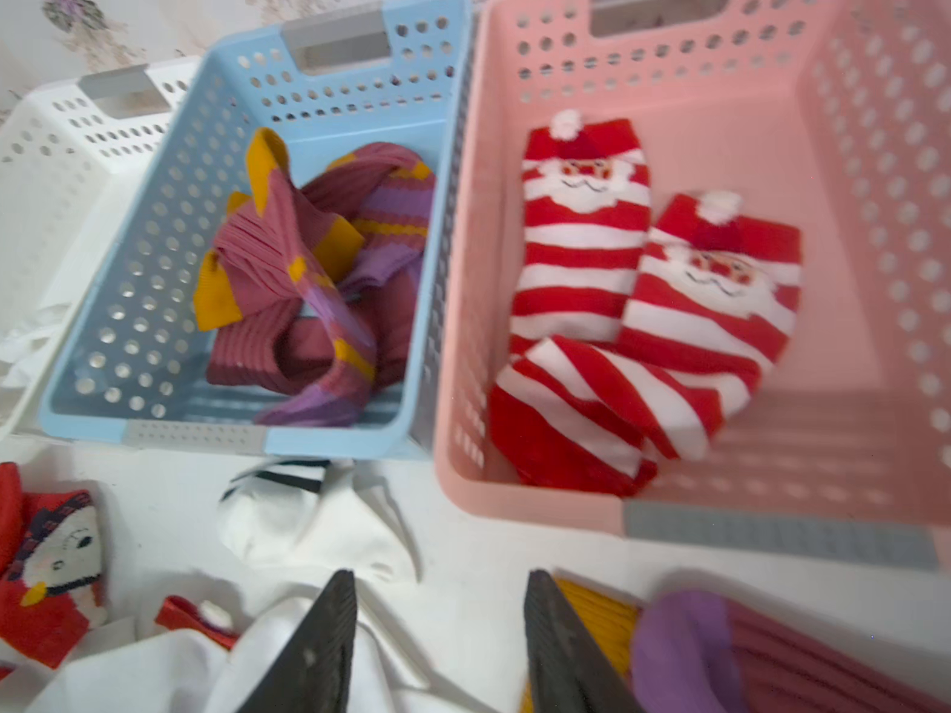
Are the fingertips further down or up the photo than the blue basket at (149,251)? In the photo, the fingertips appear further down.
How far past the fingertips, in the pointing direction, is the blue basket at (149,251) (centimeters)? About 20.8 centimeters.
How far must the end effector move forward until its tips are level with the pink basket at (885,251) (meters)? Close to 0.142 meters.
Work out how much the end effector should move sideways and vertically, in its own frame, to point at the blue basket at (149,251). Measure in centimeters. Go 19.1 centimeters to the left and 2.8 centimeters up.
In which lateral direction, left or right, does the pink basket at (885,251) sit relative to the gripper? Right.
